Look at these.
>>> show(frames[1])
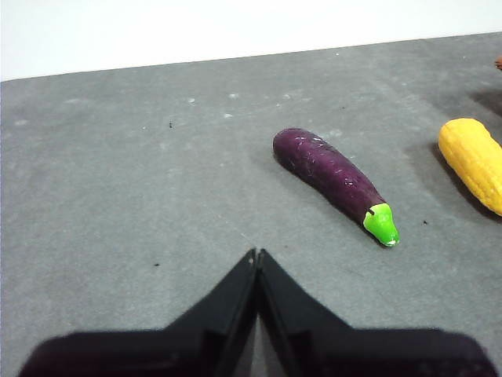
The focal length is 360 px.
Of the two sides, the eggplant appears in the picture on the right.
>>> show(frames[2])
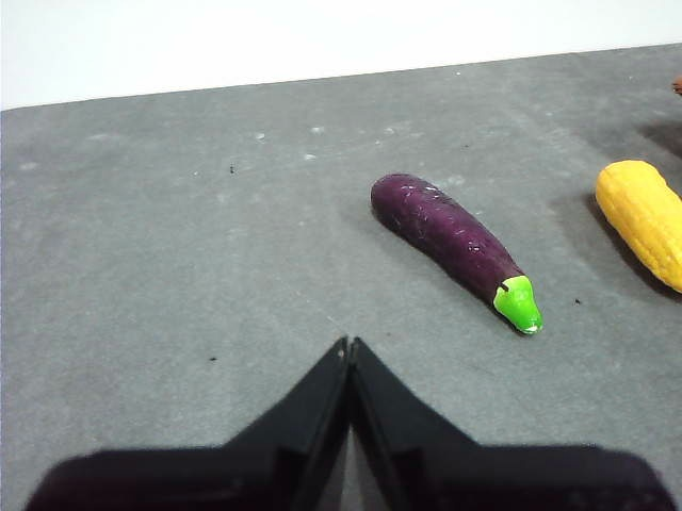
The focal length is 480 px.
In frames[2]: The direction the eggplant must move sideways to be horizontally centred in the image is left.
